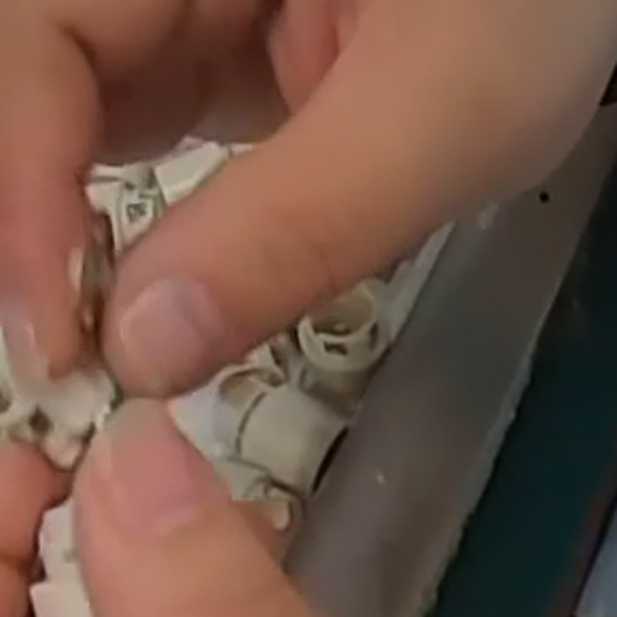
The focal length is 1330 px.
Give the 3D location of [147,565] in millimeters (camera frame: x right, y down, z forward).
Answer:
(-18, 28, 149)

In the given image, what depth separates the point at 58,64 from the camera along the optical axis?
14.8 centimetres

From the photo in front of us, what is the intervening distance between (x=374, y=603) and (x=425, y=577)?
0.01m

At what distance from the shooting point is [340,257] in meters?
0.16

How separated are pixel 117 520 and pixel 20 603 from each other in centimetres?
2.3

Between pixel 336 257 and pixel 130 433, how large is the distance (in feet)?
0.10

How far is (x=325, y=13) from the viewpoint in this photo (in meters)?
0.17

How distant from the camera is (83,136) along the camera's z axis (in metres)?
0.15

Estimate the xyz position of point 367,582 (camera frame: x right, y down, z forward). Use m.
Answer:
(0.012, 0.056, 0.284)

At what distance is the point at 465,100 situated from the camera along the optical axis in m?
0.17

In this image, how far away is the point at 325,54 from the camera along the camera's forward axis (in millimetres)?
173

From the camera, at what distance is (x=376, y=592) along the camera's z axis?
11.16 inches

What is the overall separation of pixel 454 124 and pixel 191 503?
56 millimetres

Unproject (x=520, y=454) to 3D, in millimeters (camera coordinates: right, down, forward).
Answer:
(48, 33, 307)

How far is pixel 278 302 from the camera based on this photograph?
0.16 meters

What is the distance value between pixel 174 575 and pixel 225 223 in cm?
4.0

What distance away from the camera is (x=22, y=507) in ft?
0.53

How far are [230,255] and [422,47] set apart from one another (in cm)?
3.6
